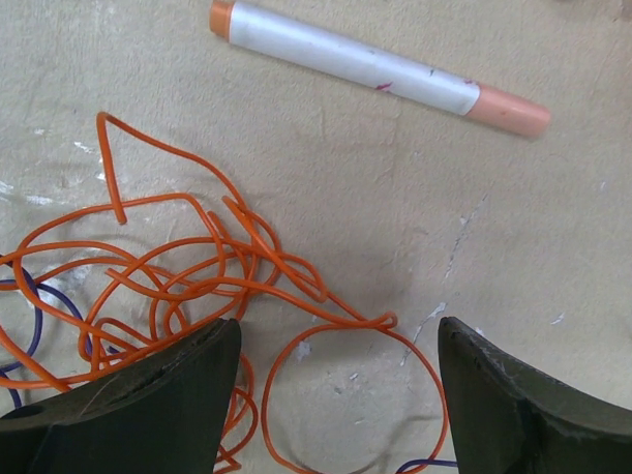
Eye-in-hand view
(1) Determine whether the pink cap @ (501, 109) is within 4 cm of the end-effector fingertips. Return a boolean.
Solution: false
